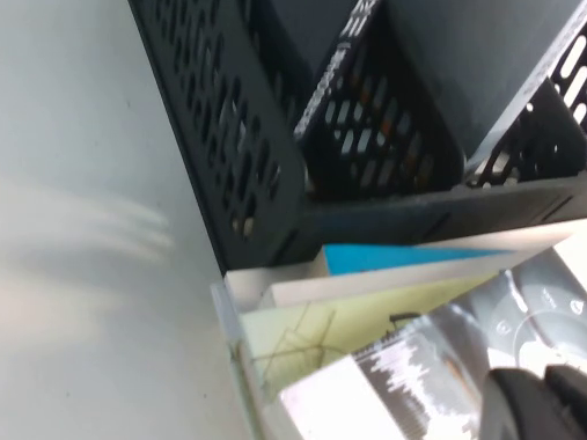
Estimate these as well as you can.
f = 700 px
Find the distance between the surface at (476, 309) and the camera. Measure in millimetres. 267 mm
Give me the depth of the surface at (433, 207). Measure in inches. 13.1 in
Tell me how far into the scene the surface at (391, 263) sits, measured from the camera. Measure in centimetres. 33.1 cm
